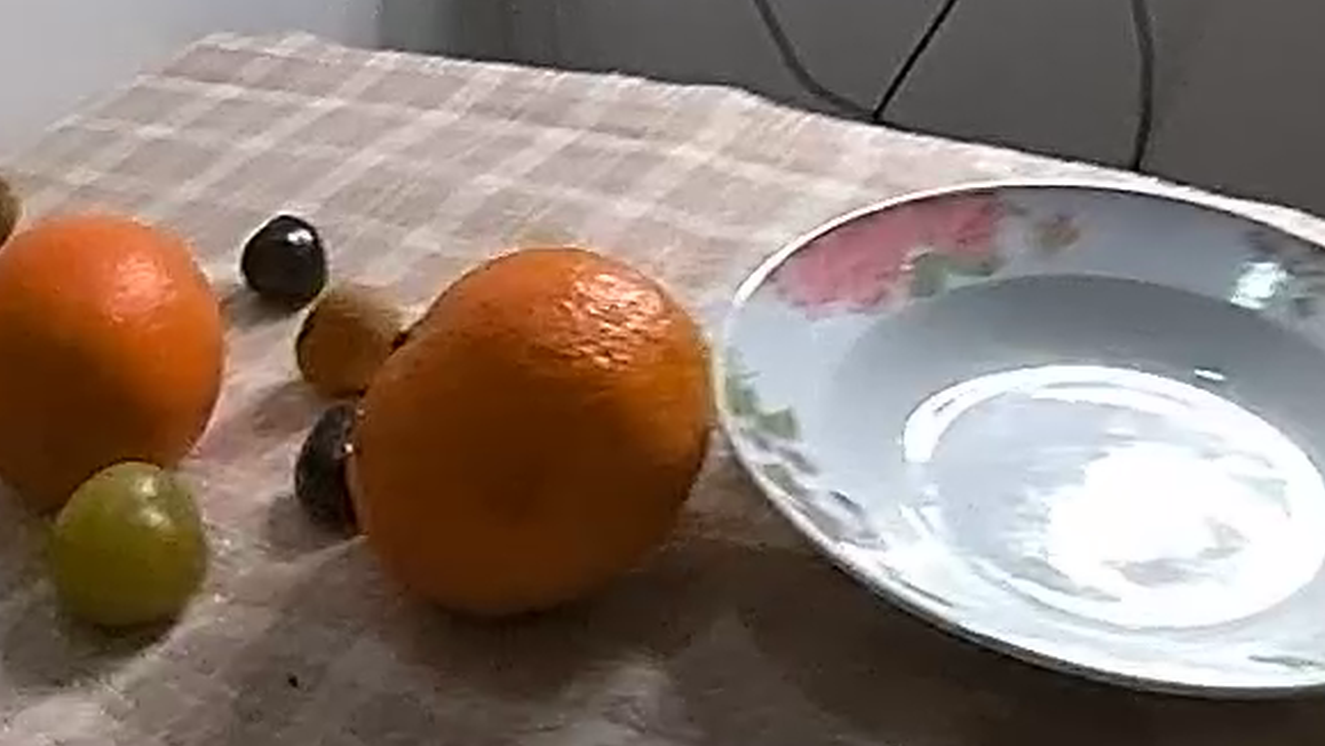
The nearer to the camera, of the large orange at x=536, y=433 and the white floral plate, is the large orange.
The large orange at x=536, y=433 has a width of 7.3 cm.
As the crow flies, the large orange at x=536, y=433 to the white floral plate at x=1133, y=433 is 14.3 cm.
